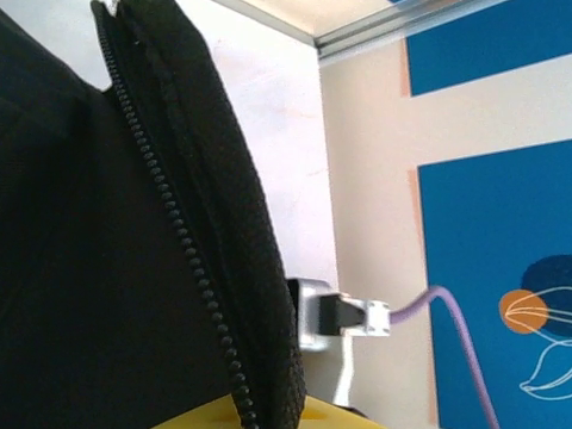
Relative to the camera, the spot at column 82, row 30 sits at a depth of 0.455 metres.
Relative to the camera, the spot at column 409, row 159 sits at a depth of 0.773 metres.
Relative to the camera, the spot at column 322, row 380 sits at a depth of 0.262 metres.
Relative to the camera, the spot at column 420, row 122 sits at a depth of 0.764 metres.
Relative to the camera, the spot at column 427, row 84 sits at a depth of 0.759 metres.
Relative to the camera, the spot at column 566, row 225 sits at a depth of 0.644 metres.
